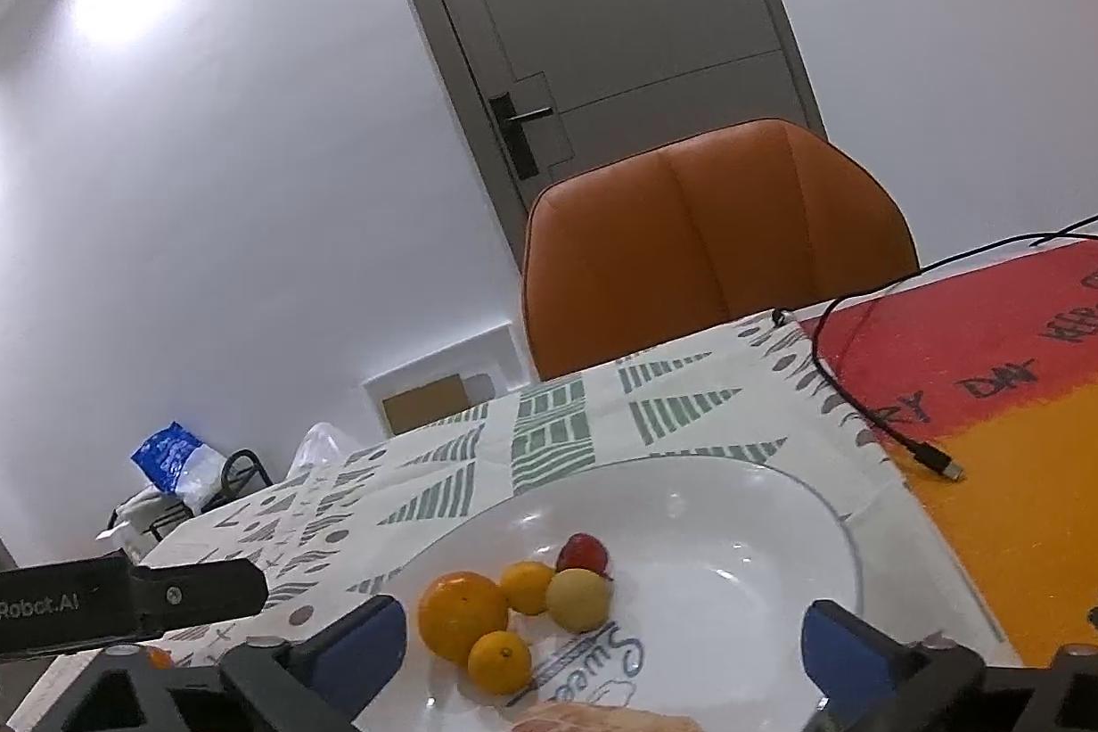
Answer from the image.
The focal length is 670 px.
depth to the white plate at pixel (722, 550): 259mm
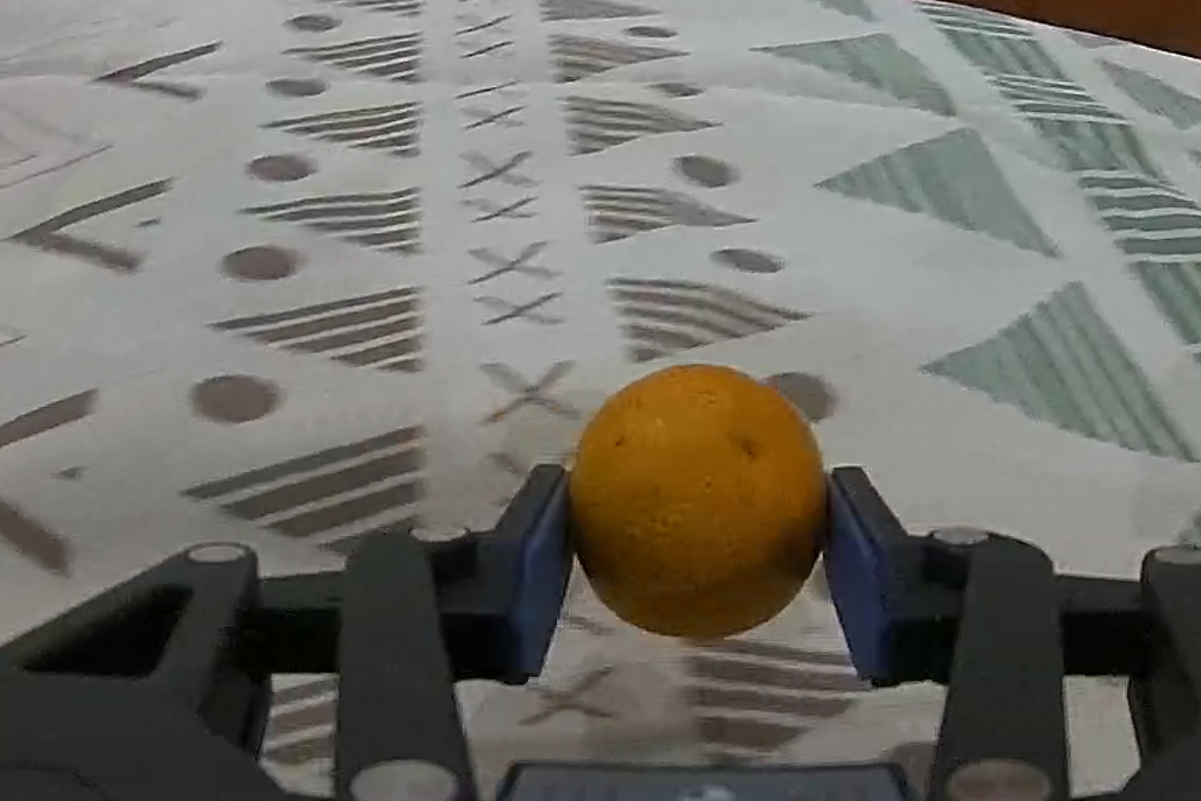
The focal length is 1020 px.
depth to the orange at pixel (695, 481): 126mm
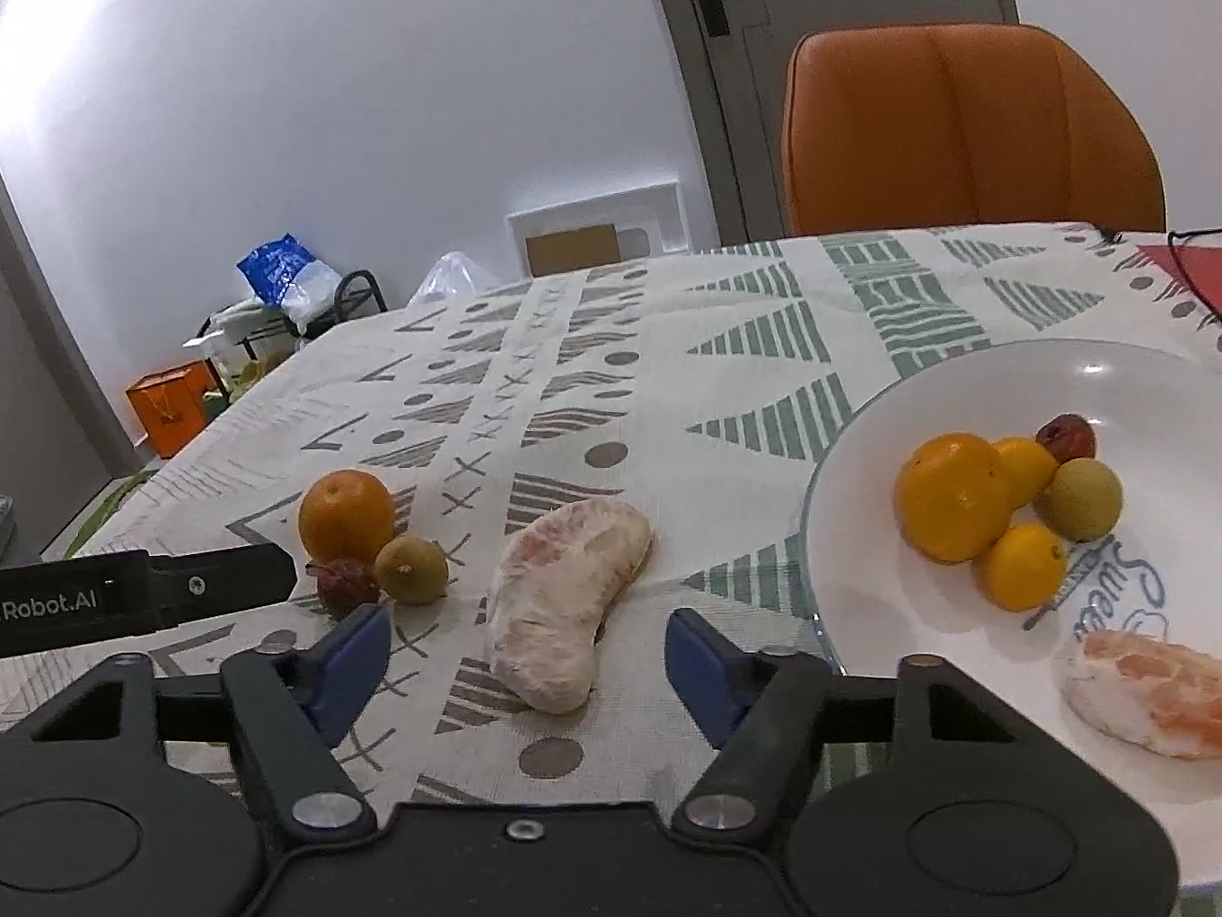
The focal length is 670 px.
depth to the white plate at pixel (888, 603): 159mm
